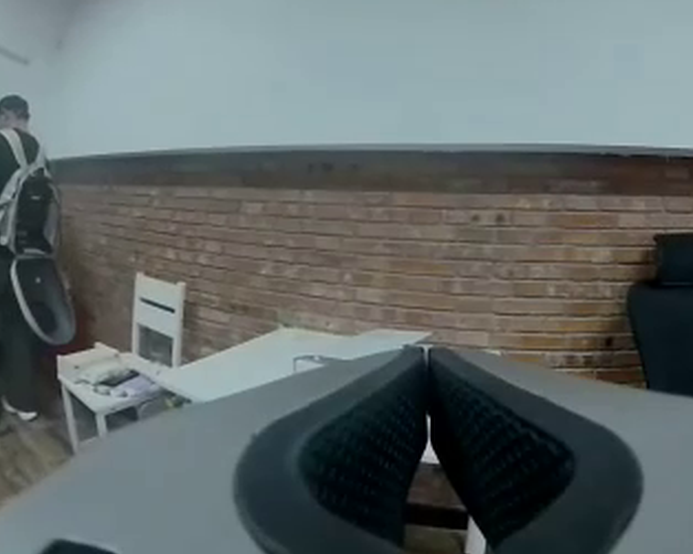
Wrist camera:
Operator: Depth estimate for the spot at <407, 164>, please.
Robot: 111.6 centimeters
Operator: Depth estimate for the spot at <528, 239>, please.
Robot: 98.7 centimeters
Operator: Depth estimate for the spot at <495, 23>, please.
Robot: 79.9 centimeters
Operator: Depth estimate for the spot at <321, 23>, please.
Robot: 104.0 centimeters
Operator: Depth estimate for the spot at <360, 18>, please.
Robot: 97.9 centimeters
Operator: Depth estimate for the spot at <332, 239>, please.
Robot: 125.2 centimeters
